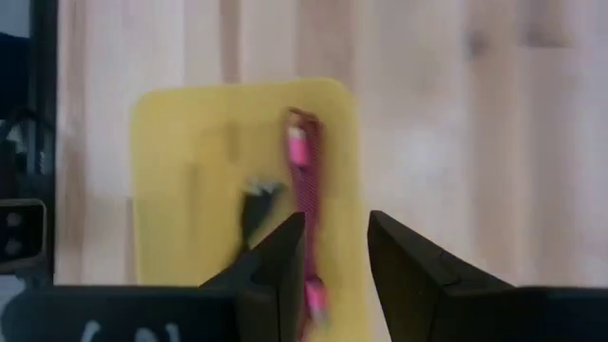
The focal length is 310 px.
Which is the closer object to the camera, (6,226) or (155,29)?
(6,226)

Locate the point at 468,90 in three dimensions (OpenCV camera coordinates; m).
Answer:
(0.125, -0.063, 0.236)

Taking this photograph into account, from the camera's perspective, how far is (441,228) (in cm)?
23.2

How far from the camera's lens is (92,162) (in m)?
0.235

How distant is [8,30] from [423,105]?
0.328 meters

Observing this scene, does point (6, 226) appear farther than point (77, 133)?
No

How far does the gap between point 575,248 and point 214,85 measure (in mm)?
303

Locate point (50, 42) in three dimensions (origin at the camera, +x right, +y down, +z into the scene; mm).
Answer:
(-201, -102, 238)

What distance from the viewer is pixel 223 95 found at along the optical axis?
0.237 m

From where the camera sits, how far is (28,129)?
0.235 metres

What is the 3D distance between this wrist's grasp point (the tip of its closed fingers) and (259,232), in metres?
0.132

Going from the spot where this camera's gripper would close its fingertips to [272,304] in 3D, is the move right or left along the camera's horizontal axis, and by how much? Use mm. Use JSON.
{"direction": "left", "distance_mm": 17}

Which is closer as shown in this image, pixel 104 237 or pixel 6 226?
pixel 6 226

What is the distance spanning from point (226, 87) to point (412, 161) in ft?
0.506

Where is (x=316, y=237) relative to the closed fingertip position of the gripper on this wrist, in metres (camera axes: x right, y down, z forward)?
(-0.004, 0.030, 0.120)

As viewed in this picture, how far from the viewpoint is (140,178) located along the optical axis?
235 mm

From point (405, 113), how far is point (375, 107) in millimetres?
23

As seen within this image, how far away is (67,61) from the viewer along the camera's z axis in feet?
0.782

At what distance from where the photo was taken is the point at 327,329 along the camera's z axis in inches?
9.05

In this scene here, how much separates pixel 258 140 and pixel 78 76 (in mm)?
151

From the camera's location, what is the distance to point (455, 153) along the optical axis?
23.4cm

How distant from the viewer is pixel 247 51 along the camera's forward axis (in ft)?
0.782

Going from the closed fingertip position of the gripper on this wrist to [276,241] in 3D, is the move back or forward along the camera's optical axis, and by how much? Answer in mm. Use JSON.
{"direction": "back", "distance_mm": 30}

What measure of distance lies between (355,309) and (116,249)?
0.188m

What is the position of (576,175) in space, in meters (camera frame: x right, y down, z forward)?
(0.206, 0.002, 0.233)
